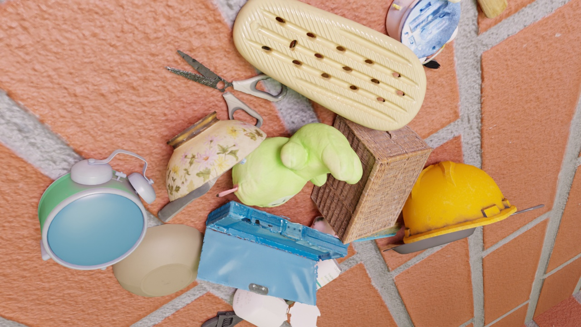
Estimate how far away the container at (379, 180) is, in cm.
67.6
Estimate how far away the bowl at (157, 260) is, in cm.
67.3
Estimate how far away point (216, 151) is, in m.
0.488
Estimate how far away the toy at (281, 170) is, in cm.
58.2
